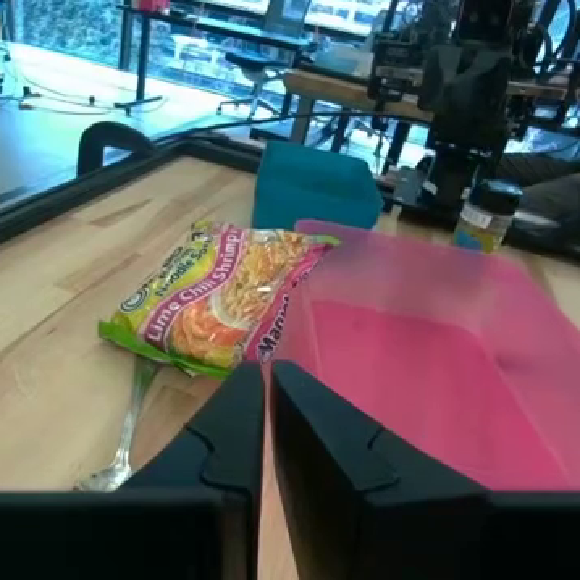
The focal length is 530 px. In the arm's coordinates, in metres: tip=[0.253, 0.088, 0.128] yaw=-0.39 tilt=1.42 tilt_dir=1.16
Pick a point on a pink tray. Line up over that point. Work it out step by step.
Pink tray: at (427, 330)
Spot straight below the gripper: below the picture
Error right in the picture ≈ 0.183 m
Error up in the picture ≈ 0.288 m
Picture right, in the arm's axes = (cos(yaw), sin(yaw)) = (cos(-0.39), sin(-0.39)) = (0.925, -0.380)
Picture up, in the arm's axes = (-sin(yaw), cos(yaw)) = (0.380, 0.925)
Move = error right * picture right + error up * picture up = 0.183 * (0.925, -0.380) + 0.288 * (0.380, 0.925) = (0.279, 0.197) m
New position = tip + move = (0.253, 0.088) + (0.279, 0.197) = (0.532, 0.285) m
Length of the move = sqrt(0.279^2 + 0.197^2) = 0.342 m
Lined up already (within 0.02 m)? 0.342 >= 0.02, so no
